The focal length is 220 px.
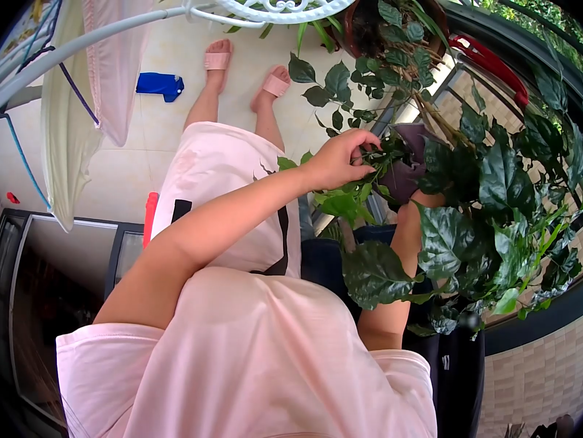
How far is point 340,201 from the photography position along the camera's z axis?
0.246m

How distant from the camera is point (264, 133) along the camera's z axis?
68.9 cm

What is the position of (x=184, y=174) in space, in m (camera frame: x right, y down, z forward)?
(-0.228, -0.095, 0.432)

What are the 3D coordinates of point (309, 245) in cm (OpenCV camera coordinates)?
(4.3, 6.2, 53.4)

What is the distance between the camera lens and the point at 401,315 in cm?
32.4

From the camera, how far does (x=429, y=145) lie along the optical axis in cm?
21.8

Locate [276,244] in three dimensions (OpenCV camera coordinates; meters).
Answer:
(-0.028, 0.048, 0.420)

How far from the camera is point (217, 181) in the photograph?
0.475 meters

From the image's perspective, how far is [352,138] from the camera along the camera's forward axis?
29.5cm

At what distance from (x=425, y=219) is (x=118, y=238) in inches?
72.88

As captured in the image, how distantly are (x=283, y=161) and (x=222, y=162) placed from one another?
0.683 feet

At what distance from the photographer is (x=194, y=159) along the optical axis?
448 millimetres

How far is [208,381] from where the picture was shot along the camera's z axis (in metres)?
0.119

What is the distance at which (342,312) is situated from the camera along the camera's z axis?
221mm
